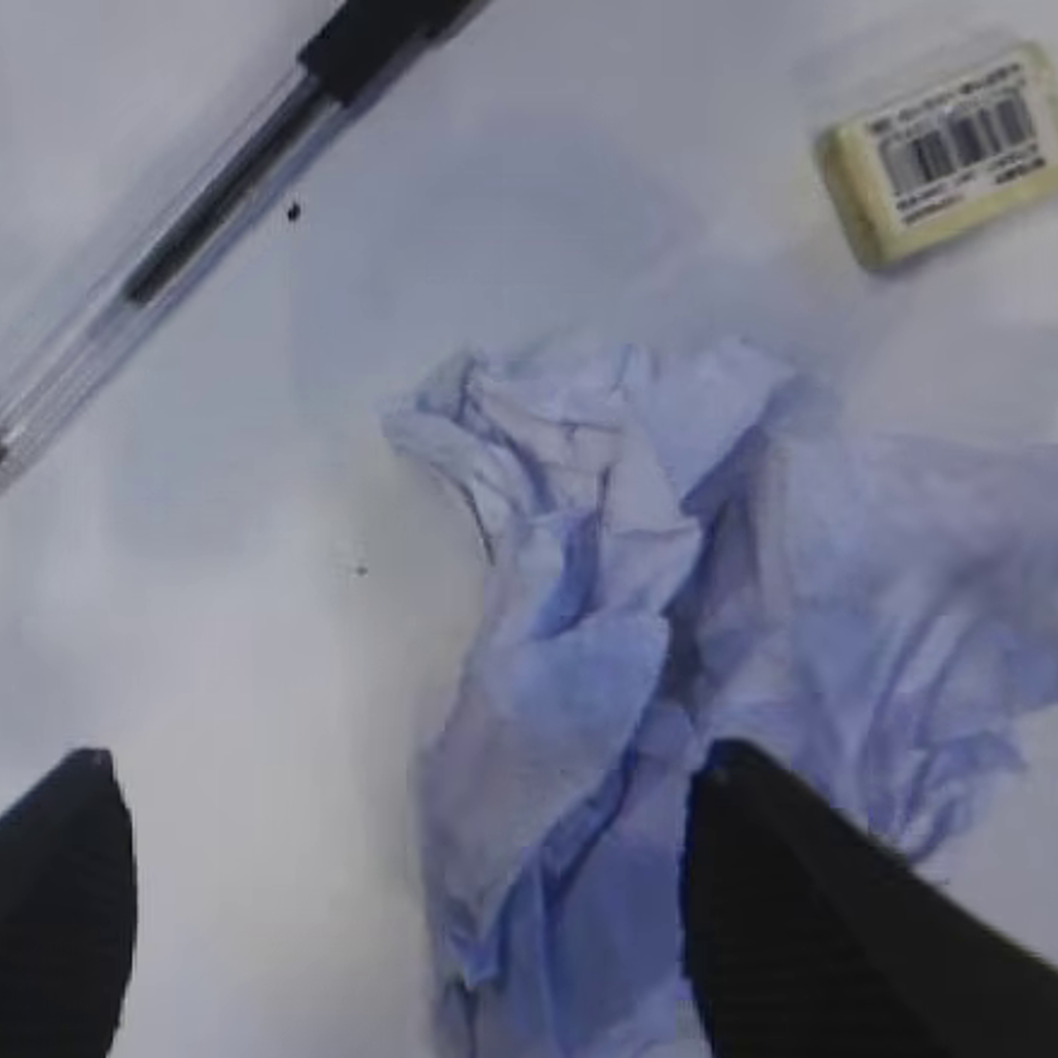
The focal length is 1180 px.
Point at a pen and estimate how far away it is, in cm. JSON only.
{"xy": [157, 239], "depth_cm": 18.6}
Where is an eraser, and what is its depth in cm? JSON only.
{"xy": [950, 150], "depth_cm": 17.5}
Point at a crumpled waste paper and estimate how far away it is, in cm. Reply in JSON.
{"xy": [722, 676], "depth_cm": 15.6}
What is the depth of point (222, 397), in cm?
19.0
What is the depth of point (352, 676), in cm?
19.5
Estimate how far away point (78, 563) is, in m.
0.193
